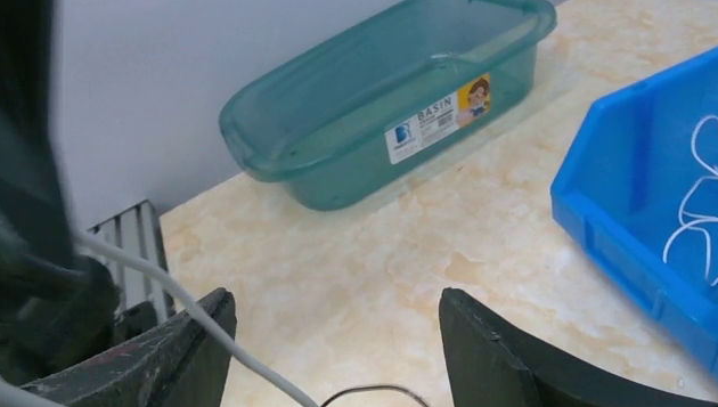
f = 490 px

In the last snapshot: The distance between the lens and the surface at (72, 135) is 23.1 inches.
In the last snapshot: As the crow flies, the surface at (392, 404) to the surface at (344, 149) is 8.7 inches.
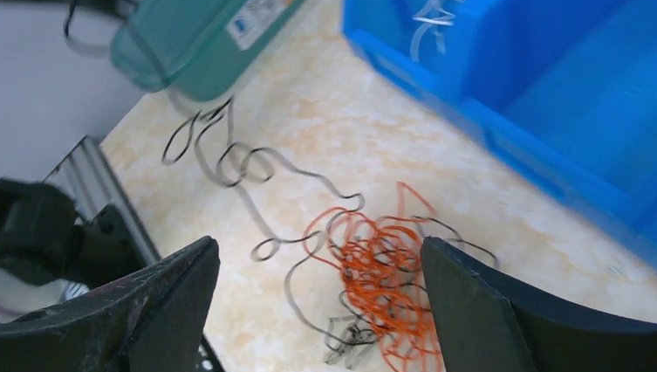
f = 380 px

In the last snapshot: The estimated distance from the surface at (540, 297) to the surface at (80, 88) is 28.5 inches.
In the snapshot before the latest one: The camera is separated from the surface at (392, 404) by 13.1 inches.
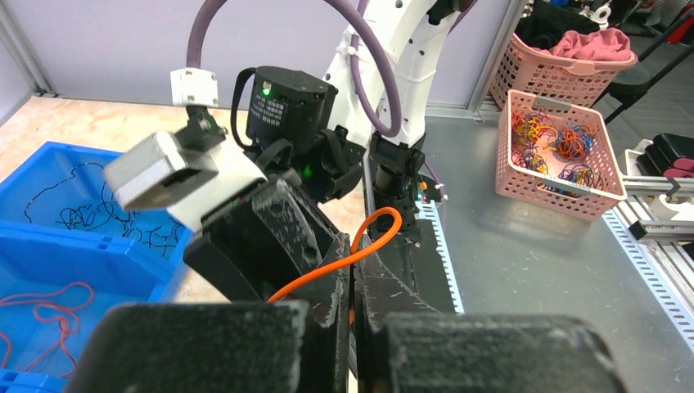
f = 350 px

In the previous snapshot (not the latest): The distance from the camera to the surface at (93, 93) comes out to 24.9 inches.
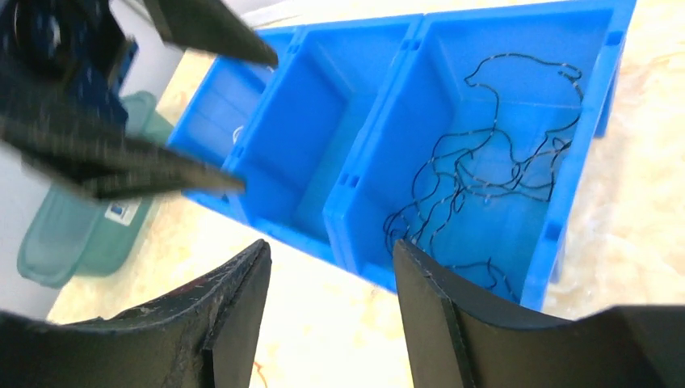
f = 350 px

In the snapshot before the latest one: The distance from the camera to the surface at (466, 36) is 30.4 inches.
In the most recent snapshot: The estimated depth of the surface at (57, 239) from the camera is 26.5 inches.
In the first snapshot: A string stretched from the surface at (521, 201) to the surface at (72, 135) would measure 20.3 inches.
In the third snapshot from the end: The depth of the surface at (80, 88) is 24.3 inches.
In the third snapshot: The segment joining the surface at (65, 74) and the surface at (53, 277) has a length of 22.2 inches.
